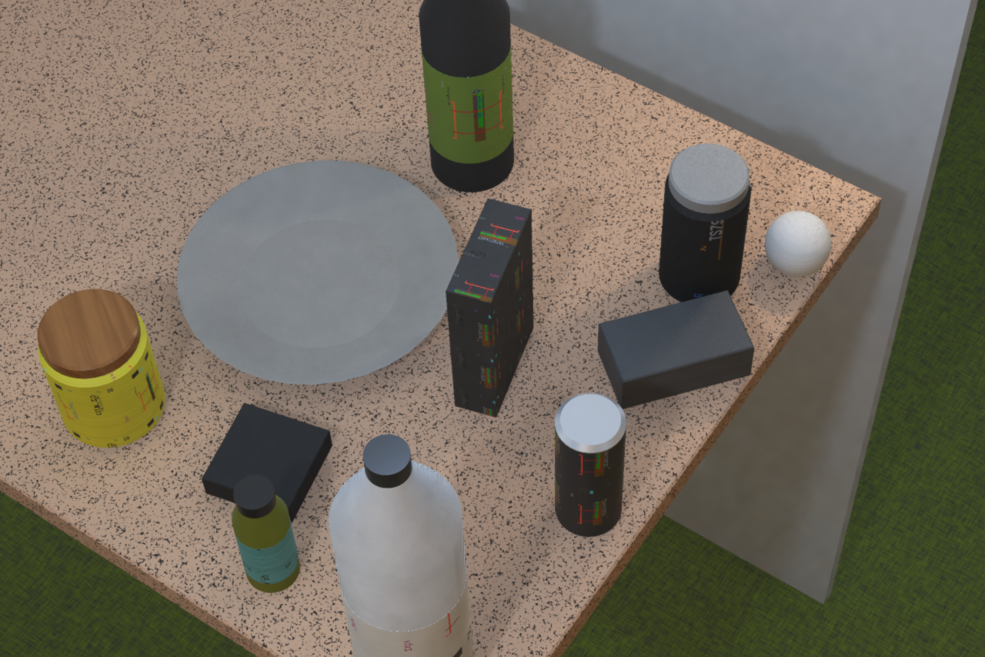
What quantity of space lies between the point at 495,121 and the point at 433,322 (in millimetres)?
187

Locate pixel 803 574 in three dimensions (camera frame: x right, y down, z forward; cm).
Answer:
(39.9, 31.6, 245.6)

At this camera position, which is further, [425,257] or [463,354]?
[425,257]

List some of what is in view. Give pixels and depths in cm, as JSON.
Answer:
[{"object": "box", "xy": [268, 455], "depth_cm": 153.3}, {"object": "jar", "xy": [101, 368], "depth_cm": 148.1}]

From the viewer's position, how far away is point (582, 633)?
2465 millimetres

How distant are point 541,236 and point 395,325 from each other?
6.35 inches

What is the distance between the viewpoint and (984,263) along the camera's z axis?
2794 mm

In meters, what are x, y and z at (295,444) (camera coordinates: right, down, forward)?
(-0.158, 0.093, 1.539)

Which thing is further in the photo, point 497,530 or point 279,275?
point 279,275

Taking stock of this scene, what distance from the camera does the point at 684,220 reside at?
1546 mm

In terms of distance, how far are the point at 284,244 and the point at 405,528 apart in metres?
0.525

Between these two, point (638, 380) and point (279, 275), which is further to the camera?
point (279, 275)

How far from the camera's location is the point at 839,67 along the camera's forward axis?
174.8 cm

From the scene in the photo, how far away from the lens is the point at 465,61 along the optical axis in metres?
1.581

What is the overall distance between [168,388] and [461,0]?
1.325 feet

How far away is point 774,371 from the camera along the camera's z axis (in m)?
2.163

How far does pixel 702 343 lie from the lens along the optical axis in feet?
5.129

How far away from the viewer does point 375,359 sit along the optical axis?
1590 mm
